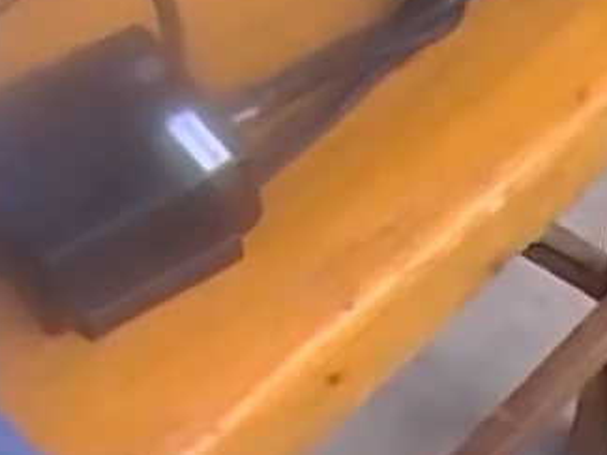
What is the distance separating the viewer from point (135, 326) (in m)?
0.44

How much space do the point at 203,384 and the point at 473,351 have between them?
0.54 metres

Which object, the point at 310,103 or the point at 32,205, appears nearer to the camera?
the point at 32,205

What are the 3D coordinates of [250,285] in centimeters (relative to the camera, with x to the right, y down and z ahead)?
(-1.7, 1.9, 44.7)

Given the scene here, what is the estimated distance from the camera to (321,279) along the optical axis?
448mm

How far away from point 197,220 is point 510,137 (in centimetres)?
12.4

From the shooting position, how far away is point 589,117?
49.4cm

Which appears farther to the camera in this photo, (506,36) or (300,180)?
(506,36)

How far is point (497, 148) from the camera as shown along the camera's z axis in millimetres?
481

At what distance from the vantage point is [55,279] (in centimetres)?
42.9

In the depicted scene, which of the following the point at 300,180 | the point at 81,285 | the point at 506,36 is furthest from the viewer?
the point at 506,36

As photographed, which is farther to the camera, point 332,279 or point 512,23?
point 512,23

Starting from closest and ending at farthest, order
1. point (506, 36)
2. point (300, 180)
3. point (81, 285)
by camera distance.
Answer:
point (81, 285) < point (300, 180) < point (506, 36)

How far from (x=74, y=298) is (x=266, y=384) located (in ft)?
0.22

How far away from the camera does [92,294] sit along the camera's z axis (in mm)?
429

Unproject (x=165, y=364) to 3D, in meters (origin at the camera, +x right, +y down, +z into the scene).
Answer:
(-0.043, 0.043, 0.429)

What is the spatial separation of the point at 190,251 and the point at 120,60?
0.07 metres

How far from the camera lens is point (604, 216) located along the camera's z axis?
0.98 metres

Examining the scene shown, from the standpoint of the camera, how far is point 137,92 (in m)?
0.44

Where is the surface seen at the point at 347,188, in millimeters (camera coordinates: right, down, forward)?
(15, -14, 469)

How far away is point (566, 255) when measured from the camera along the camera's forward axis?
2.527 ft

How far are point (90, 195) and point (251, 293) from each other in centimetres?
6.0

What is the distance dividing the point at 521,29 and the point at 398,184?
0.314ft
